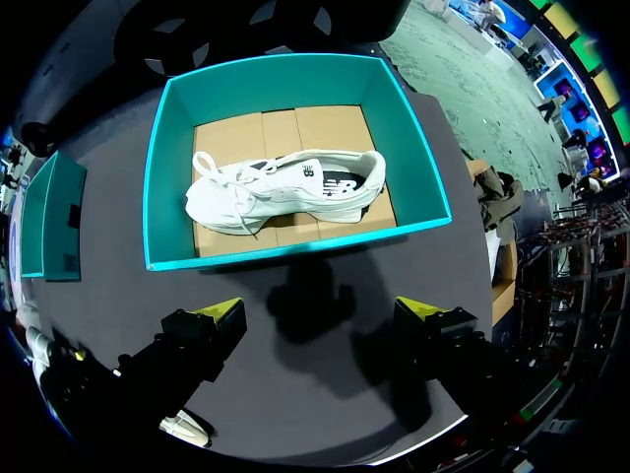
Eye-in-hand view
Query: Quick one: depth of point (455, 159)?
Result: 42.5 centimeters.
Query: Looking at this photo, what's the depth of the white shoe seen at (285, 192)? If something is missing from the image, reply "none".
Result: 24.0 centimeters.
